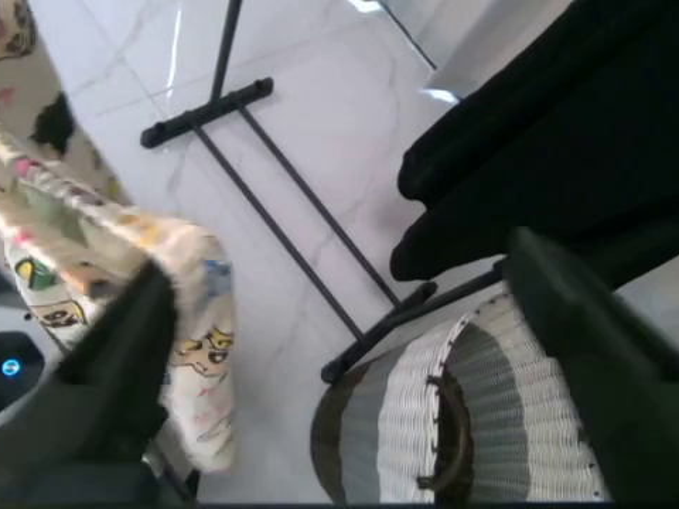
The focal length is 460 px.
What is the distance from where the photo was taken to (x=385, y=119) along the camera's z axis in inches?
54.98

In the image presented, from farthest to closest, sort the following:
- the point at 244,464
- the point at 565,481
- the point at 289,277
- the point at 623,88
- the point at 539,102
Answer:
the point at 289,277
the point at 244,464
the point at 565,481
the point at 539,102
the point at 623,88

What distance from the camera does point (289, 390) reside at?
102.8 cm

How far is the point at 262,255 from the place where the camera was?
3.640 ft

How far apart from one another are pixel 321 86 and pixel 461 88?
43.1 cm

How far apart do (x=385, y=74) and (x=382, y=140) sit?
251 millimetres

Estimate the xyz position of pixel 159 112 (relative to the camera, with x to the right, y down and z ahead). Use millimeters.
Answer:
(-451, -356, 1123)

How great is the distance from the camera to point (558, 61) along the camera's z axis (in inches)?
22.46

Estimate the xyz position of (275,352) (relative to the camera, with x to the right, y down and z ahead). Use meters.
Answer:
(-0.148, 0.225, 1.044)

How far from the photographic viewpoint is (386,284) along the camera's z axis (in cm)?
121.1

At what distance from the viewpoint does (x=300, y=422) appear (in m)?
1.013

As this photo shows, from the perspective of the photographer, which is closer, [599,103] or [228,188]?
[599,103]

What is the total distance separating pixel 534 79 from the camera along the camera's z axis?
60.8 centimetres

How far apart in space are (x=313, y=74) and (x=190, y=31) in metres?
0.361

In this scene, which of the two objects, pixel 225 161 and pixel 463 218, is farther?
pixel 225 161

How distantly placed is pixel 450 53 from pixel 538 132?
934mm

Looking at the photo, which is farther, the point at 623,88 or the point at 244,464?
the point at 244,464

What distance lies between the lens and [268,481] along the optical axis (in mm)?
945

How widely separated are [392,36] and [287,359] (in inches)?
43.51

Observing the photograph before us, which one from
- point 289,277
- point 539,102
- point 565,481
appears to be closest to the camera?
point 539,102

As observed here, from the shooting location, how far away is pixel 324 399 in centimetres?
101.8

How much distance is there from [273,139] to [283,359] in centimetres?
58.6

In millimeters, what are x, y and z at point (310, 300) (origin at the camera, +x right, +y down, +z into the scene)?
(-71, 112, 1120)
